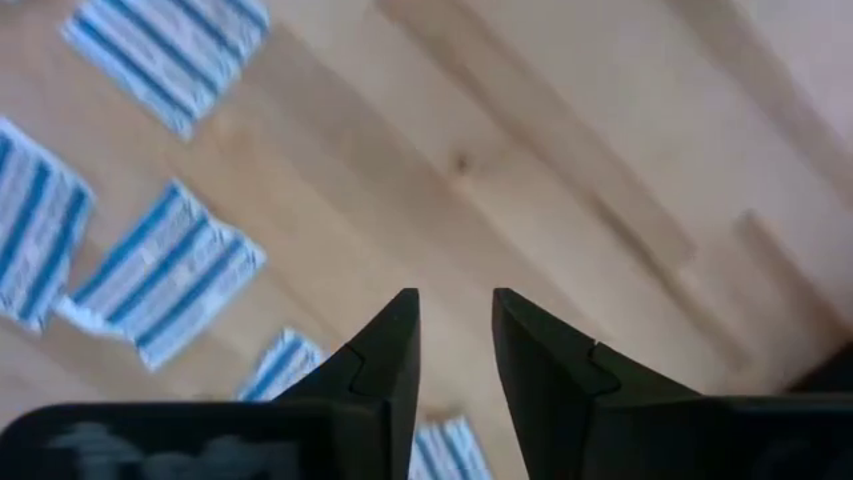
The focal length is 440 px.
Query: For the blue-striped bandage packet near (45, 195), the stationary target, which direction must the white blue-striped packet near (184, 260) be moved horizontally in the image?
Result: Left.
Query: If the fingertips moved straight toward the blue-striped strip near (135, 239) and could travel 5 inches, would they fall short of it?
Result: Yes.
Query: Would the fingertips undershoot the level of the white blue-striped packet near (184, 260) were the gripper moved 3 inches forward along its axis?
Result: Yes.
